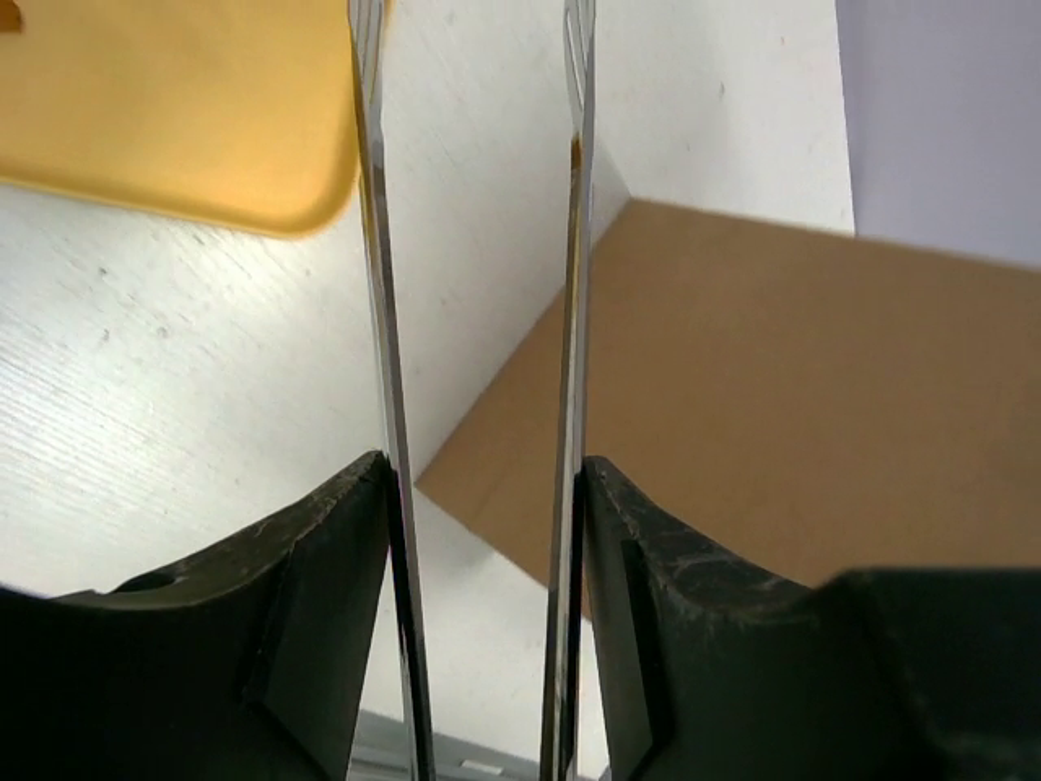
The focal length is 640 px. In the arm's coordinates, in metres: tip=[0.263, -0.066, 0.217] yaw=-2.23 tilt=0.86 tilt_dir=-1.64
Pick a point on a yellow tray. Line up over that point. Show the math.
Yellow tray: pixel (197, 109)
Going straight down, the gripper lands at: (178, 290)
Error right in the picture ≈ 0.021 m
Error up in the picture ≈ 0.074 m
Picture right, in the arm's axes = (cos(yaw), sin(yaw)) = (cos(-2.23), sin(-2.23)) = (-0.612, -0.790)
Picture up, in the arm's axes = (-sin(yaw), cos(yaw)) = (0.790, -0.612)
Move = error right × picture right + error up × picture up = 0.021 × (-0.612, -0.790) + 0.074 × (0.790, -0.612) = (0.046, -0.062) m
Goal = tip + move = (0.263, -0.066) + (0.046, -0.062) = (0.309, -0.128) m
Distance to move = √(0.046² + (-0.062)²) = 0.077 m
Lined up to begin with (within 0.02 m)? 0.077 ≥ 0.02, so no
